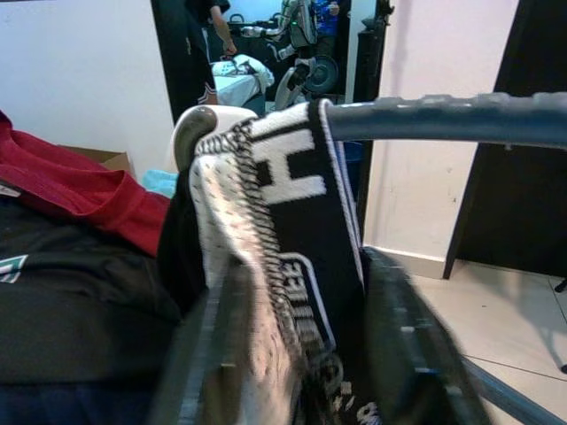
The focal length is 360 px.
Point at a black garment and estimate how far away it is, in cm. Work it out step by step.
Position in the image: (89, 314)
Edges: (89, 227), (89, 381)
Apparent size = 381 - 227 = 154 px
Real size ≈ 12.4 cm
Depth = focal length * real size / apparent size = 360 * 12.4 / 154 = 29.0 cm
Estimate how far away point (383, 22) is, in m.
0.98
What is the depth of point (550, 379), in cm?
96.8
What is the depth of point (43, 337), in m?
0.25
